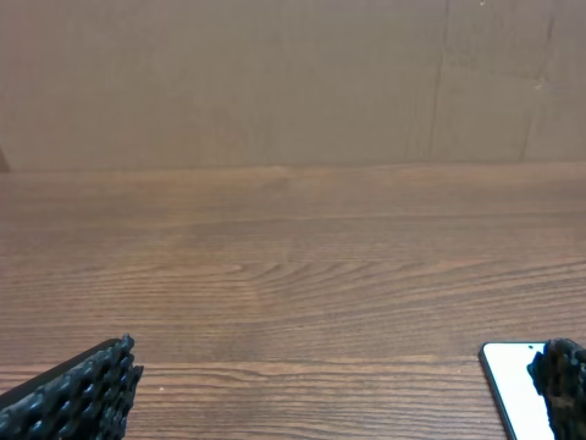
- What's the left/right, up/down, in/out move that gets the jaws onto the phone at column 513, row 385?
[A] 13.2 centimetres right, then 15.1 centimetres up, then 12.5 centimetres forward [B] 13.2 centimetres right, then 15.1 centimetres down, then 12.5 centimetres forward [C] 13.2 centimetres left, then 15.1 centimetres down, then 12.5 centimetres forward [D] 13.2 centimetres left, then 15.1 centimetres up, then 12.5 centimetres forward
- [B] 13.2 centimetres right, then 15.1 centimetres down, then 12.5 centimetres forward
